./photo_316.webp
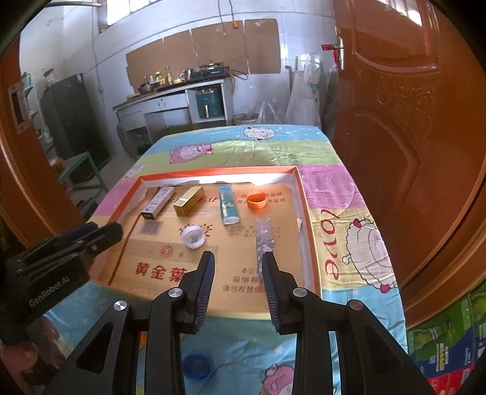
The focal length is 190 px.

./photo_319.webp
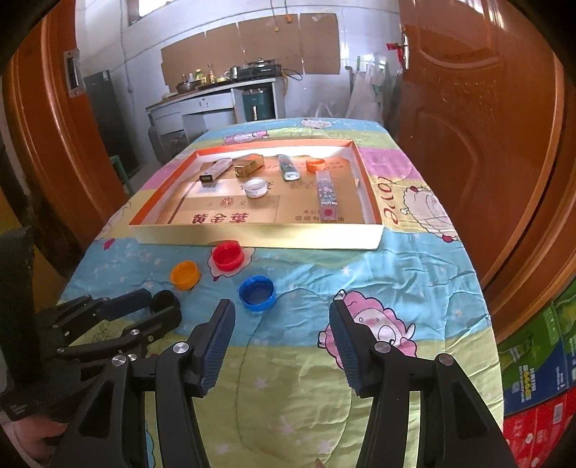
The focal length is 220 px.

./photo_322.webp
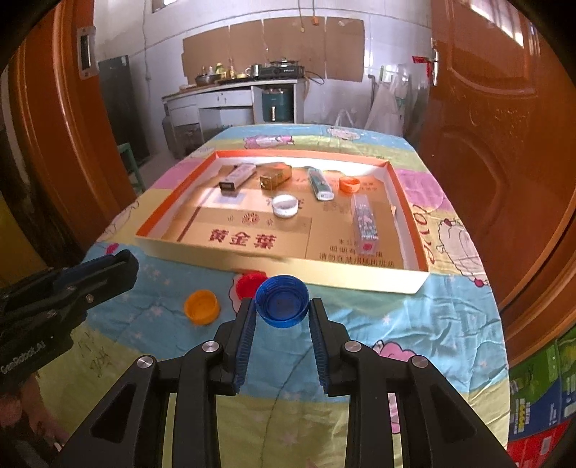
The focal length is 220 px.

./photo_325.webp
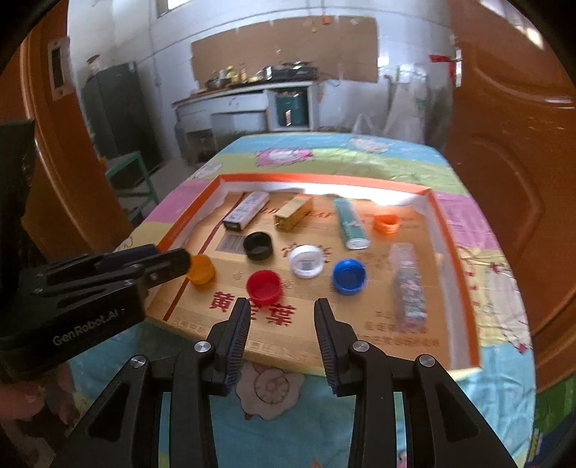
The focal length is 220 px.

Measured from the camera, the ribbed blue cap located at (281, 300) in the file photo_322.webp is 12.5 cm away.
